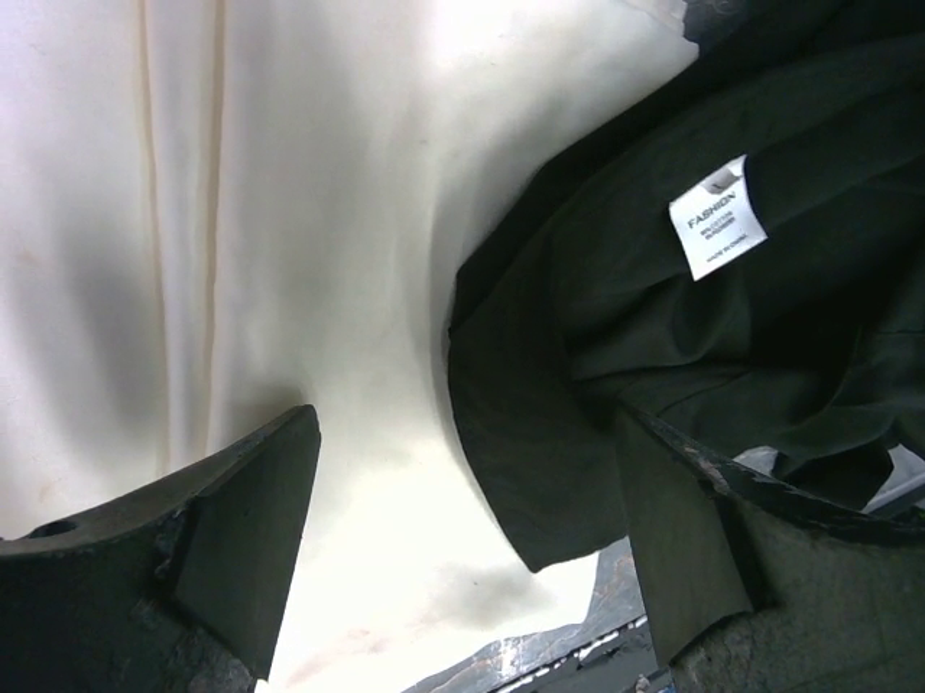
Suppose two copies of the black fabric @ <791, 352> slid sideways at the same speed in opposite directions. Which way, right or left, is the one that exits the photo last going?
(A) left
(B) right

(A)

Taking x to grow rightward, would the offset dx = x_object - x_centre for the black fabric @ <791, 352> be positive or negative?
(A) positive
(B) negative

(A)

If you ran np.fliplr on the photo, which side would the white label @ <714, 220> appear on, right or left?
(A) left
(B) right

(A)

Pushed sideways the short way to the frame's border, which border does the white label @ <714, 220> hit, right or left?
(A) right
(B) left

(A)

